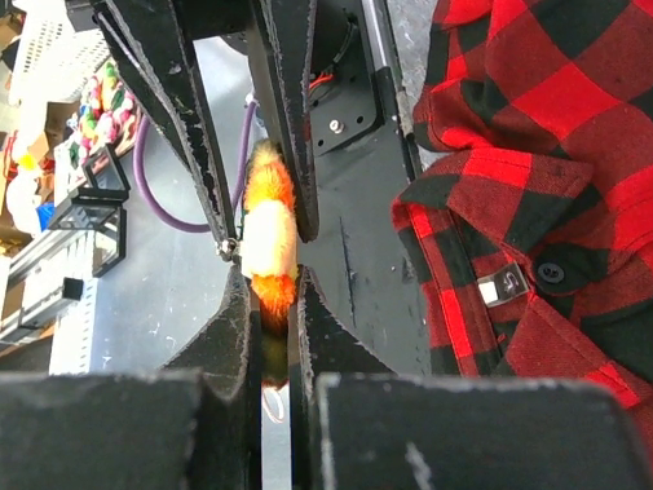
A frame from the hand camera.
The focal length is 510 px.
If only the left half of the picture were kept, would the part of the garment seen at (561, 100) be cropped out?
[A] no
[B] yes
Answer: [B] yes
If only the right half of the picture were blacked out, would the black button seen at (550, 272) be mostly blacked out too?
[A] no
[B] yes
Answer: [B] yes
